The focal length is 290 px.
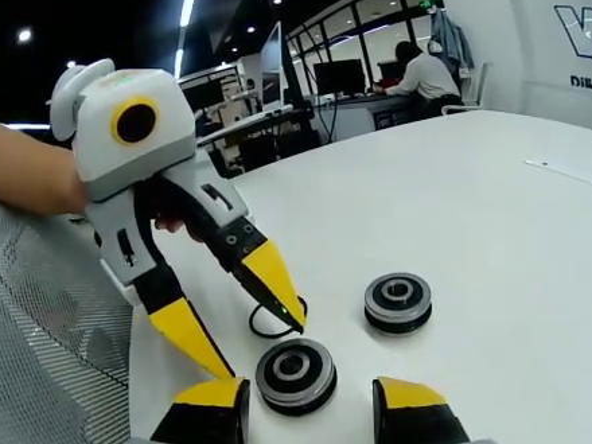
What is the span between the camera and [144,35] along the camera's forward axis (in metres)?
2.971

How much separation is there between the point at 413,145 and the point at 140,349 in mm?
558

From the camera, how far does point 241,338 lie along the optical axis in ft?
0.601

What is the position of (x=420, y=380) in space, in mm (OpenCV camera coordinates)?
(64, 80, 120)

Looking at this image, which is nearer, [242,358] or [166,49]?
[242,358]

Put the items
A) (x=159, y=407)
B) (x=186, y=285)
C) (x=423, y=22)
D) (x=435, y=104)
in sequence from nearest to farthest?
(x=159, y=407), (x=186, y=285), (x=435, y=104), (x=423, y=22)

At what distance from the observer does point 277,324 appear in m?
0.188

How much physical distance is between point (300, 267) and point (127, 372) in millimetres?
183

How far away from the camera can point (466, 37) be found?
66.41 inches

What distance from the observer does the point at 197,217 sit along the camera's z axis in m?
0.159

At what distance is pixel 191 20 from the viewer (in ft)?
9.409

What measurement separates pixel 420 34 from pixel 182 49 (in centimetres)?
352.6

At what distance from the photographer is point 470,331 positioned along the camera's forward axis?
136 millimetres

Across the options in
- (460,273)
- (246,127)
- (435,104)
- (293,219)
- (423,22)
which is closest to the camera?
(460,273)

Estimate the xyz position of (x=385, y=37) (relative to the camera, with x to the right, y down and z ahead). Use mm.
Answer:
(1203, -2593, 3196)

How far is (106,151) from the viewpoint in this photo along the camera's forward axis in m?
0.121

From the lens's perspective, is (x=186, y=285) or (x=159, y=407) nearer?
(x=159, y=407)

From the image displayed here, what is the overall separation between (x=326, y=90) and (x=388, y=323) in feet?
8.736

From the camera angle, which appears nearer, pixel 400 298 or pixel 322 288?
pixel 400 298

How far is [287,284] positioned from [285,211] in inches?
9.12

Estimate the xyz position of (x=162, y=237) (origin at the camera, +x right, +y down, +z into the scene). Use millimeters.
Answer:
(-212, 21, 416)

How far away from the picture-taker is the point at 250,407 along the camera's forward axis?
0.130 meters

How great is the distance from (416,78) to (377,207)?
1883mm
